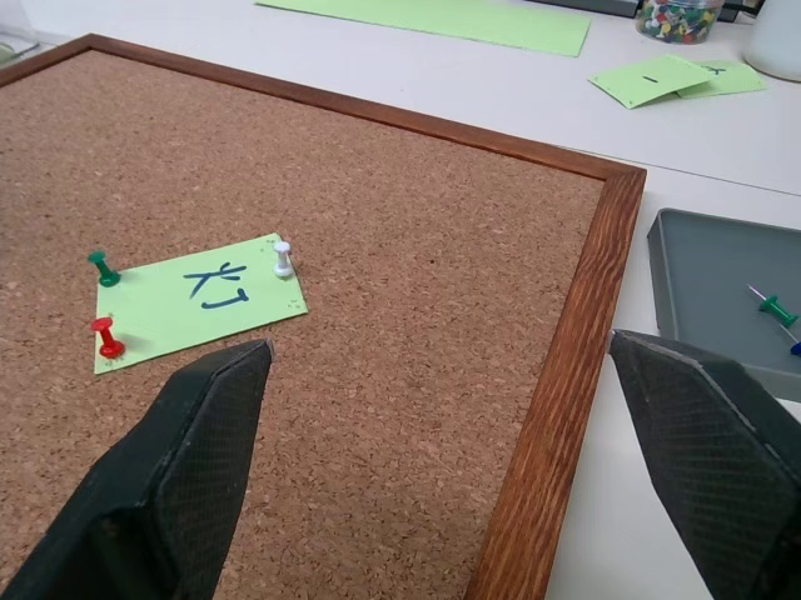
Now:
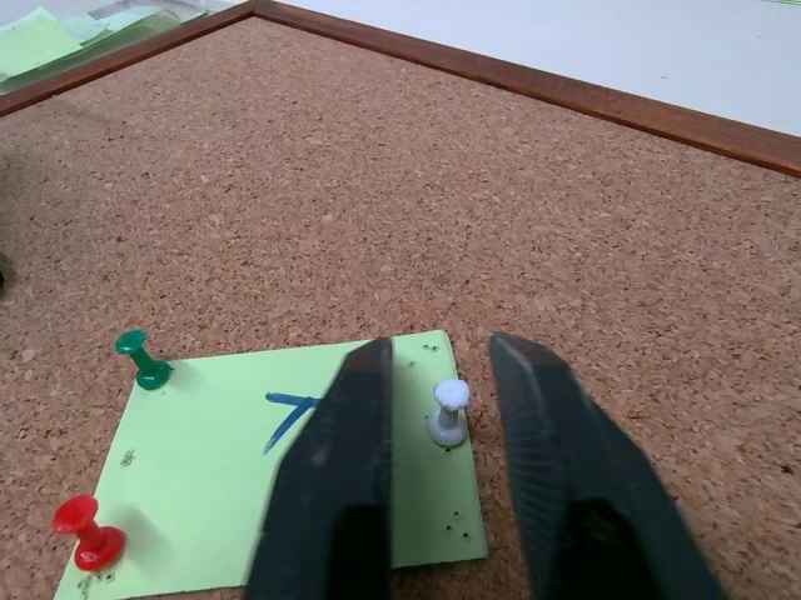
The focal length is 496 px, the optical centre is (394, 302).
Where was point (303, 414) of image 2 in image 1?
[207, 280]
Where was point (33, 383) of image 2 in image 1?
[24, 297]
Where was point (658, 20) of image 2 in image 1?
[399, 51]
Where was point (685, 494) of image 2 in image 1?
[391, 277]
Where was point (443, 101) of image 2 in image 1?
[260, 112]
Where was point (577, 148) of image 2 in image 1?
[344, 135]
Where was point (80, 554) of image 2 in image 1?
[102, 350]
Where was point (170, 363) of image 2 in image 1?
[118, 272]
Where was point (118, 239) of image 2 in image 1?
[46, 216]
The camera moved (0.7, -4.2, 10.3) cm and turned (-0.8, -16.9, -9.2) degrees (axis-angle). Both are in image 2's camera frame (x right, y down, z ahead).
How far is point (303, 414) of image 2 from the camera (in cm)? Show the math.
Same point in image 1: (207, 280)
Lens distortion: small
Corrected for the turn = (207, 280) rotated by (0.8, 16.9, 9.2) degrees = (367, 258)
Disparity in y = 258 - 414 = -156 px
Pixels from centre = 258 - 302 = -44 px
Depth = (focal length * move down - pixels from centre * move ahead) / disparity = (496 * (-4.2) - (-44) * 10.3) / (-156) = (-2083.2 - (-453.2)) / (-156) = -1630 / (-156) = 10.4 cm
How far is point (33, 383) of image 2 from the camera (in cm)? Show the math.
Same point in image 1: (24, 297)
Lens distortion: small
Corrected for the turn = (24, 297) rotated by (0.8, 16.9, 9.2) degrees = (219, 252)
Disparity in x = 219 - 33 = 186 px
Pixels from centre = 219 - 394 = -175 px
Depth = (focal length * move right - pixels from centre * move ahead) / disparity = (496 * 0.7 - (-175) * 10.3) / 186 = (347.2 - (-1802.5)) / 186 = 2149.7 / 186 = 11.6 cm
